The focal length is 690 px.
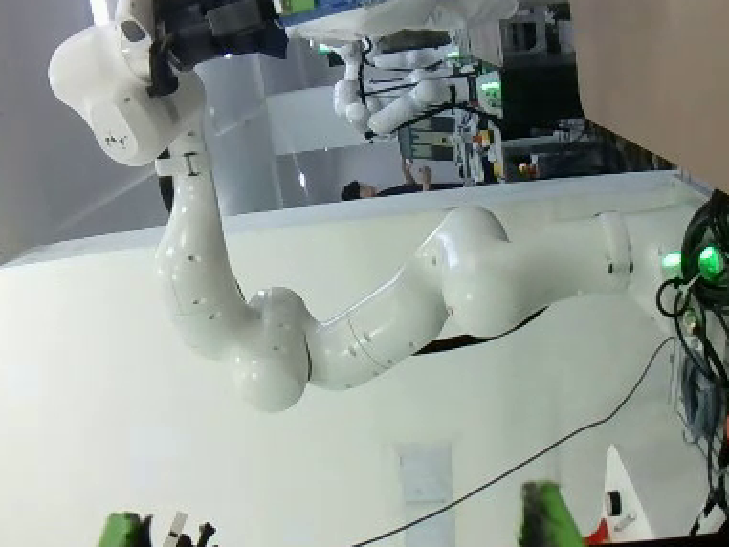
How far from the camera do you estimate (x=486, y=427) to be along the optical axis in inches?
83.42

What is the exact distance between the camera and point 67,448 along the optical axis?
2146mm

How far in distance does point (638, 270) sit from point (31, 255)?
6.223 feet

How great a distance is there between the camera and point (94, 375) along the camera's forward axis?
6.758 feet

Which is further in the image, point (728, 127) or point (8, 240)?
point (8, 240)

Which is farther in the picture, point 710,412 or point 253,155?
point 253,155

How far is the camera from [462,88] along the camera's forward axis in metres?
2.952

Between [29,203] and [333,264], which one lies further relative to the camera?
[29,203]

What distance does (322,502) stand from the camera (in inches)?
87.18

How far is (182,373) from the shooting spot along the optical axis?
6.737ft

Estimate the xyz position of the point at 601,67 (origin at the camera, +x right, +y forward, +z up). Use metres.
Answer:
(0.336, 0.911, 0.294)

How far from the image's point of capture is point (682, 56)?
0.619 metres

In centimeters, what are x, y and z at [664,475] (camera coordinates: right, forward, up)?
(50.2, 103.8, -32.9)

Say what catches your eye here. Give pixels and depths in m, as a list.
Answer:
- bench [728, 0]: 0.495 m

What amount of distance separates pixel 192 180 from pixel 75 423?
1.597 metres

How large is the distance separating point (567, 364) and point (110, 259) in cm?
141.6

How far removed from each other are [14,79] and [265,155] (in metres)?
2.826

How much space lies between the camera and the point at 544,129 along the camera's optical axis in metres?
3.429
